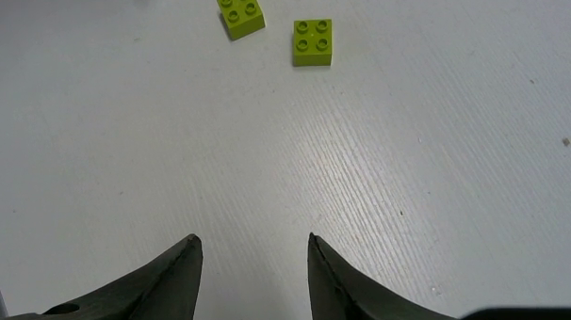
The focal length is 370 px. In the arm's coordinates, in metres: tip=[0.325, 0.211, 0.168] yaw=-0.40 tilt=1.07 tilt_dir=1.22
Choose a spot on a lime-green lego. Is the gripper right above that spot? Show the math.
Lime-green lego: at (241, 9)
Going straight down, the gripper lands at: (278, 257)
Offset right in the picture ≈ -0.030 m
Offset up in the picture ≈ 0.208 m
Picture right, in the arm's axes = (cos(yaw), sin(yaw)) = (cos(-0.40), sin(-0.40)) = (0.921, -0.389)
Picture up, in the arm's axes = (-sin(yaw), cos(yaw)) = (0.389, 0.921)
Move = offset right * picture right + offset up * picture up = -0.030 * (0.921, -0.389) + 0.208 * (0.389, 0.921) = (0.053, 0.203) m
Target = tip + move = (0.325, 0.211) + (0.053, 0.203) = (0.378, 0.414) m
Distance to move = sqrt(0.053^2 + 0.203^2) = 0.210 m
Lined up (within 0.02 m)? 0.210 >= 0.02, so no
